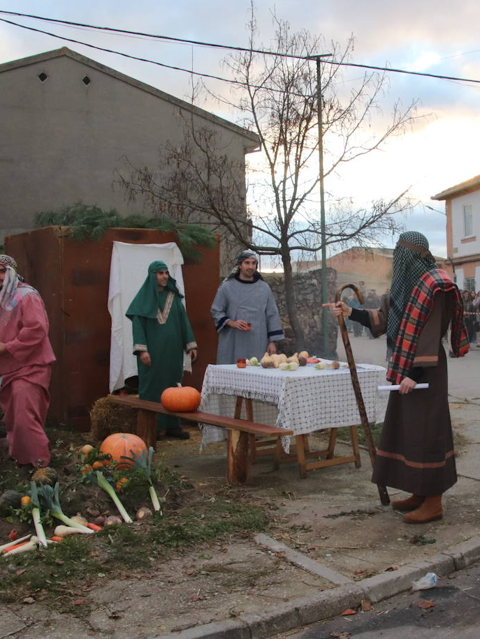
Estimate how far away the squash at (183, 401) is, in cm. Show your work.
Edge pixels: (160, 399), (201, 399)
Actual span ≈ 38.5 cm
Span in the image = 201 - 160 = 41 px
Focal length ≈ 760 px
Distance from the camera = focal length × actual span / span in the image = 760 × 38.5 / 41 = 713.7 cm
